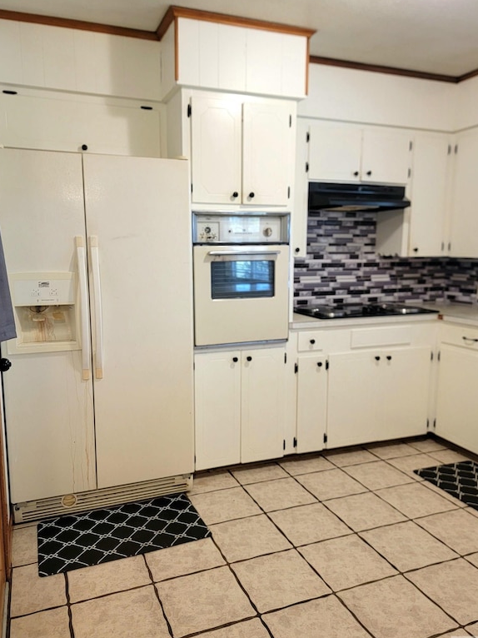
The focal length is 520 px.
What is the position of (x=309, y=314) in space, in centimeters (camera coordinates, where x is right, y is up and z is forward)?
(47, 3, 342)

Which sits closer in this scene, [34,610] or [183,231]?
[34,610]

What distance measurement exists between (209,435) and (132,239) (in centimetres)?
121

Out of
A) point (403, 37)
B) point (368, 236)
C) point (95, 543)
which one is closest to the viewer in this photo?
point (95, 543)

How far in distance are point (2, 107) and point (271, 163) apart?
1.46m

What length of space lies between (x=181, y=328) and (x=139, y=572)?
1.17 metres

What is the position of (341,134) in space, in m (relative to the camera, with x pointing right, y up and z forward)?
(0.66, 1.20, 3.37)

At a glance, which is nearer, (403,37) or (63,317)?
(63,317)

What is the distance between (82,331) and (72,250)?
1.28 ft

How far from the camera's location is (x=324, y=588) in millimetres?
2050

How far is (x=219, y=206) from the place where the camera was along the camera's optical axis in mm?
2882

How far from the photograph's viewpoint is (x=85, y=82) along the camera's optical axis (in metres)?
2.82

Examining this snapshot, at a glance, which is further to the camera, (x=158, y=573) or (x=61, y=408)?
(x=61, y=408)

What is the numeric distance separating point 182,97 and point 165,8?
42cm

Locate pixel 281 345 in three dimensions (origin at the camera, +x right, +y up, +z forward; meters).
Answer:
(0.26, -0.16, 3.13)

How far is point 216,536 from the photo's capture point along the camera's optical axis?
2414 mm

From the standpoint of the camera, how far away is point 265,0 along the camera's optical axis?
2.58 m

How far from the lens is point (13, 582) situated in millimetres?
2086

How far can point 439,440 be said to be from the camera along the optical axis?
11.9ft

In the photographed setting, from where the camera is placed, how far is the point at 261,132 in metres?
2.92

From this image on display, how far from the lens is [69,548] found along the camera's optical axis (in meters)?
2.32

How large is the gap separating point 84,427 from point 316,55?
8.58 feet

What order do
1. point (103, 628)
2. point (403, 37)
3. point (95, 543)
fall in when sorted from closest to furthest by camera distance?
point (103, 628)
point (95, 543)
point (403, 37)
